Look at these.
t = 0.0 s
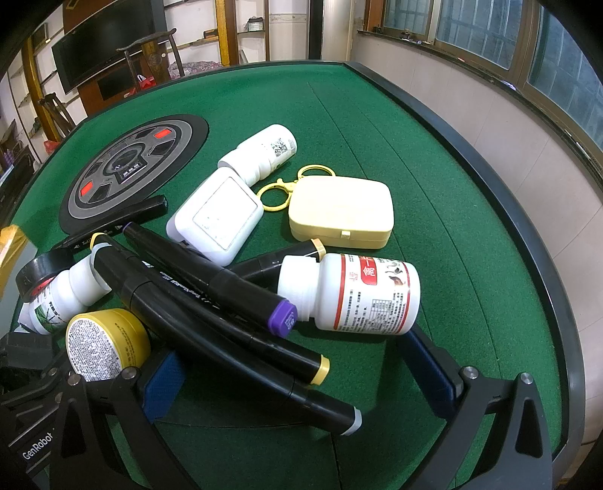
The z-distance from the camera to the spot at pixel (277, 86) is 31.9 cm.
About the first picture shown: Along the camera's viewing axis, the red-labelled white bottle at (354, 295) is 8.7 cm out.
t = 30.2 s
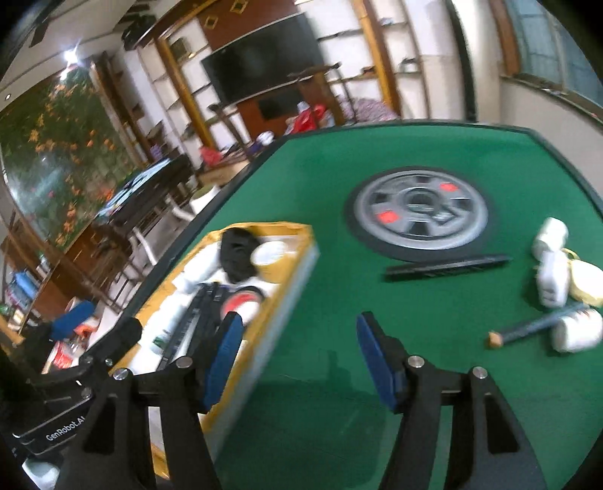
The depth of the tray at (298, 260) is 23.9 cm.
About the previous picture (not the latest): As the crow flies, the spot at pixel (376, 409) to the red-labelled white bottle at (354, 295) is 6.3 cm.
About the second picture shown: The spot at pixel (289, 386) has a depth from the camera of 18.1 cm.
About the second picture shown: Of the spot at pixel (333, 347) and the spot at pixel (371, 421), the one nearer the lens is the spot at pixel (371, 421).
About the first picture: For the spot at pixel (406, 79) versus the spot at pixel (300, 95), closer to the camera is the spot at pixel (300, 95).
